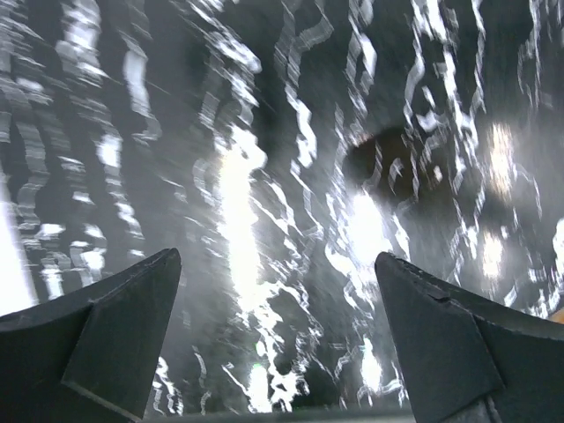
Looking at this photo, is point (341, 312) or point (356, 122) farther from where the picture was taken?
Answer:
point (341, 312)
